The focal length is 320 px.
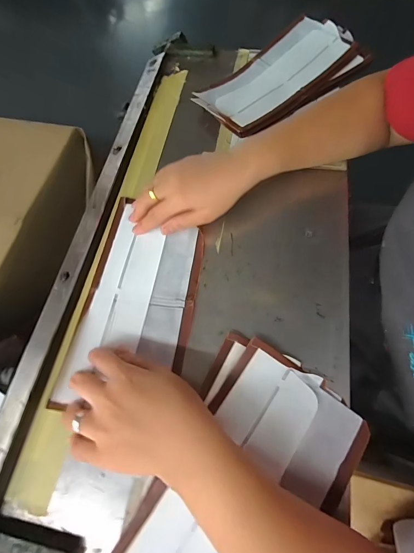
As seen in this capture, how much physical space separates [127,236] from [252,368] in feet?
0.65

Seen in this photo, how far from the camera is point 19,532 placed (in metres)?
0.30

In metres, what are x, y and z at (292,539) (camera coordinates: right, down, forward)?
(0.058, 0.164, 0.226)

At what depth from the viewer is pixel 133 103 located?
451 mm

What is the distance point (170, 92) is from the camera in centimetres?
45.1

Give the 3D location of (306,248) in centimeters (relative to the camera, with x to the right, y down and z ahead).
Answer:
(11.4, -3.5, 34.0)

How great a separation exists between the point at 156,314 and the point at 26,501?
179mm

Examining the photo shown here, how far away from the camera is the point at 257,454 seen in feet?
0.94

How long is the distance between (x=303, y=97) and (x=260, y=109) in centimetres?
6.4

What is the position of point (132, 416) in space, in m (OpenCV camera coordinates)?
(-0.052, 0.100, 0.261)

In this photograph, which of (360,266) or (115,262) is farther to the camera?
(360,266)

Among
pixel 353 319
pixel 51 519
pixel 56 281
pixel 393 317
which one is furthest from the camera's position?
pixel 353 319

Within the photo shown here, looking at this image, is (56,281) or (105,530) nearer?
(105,530)

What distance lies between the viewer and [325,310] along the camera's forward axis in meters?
0.32

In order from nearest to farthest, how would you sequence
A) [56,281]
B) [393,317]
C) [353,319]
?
[393,317] < [56,281] < [353,319]

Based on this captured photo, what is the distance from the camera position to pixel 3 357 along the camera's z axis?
48.3 centimetres

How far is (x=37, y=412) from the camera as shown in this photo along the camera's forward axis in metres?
0.33

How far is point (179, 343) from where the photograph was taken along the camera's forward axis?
1.078 feet

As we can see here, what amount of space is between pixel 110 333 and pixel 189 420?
0.423 feet

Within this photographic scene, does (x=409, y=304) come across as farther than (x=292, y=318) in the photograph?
No

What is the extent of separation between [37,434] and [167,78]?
47.9 centimetres

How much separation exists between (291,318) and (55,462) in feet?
0.81

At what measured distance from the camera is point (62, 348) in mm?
346
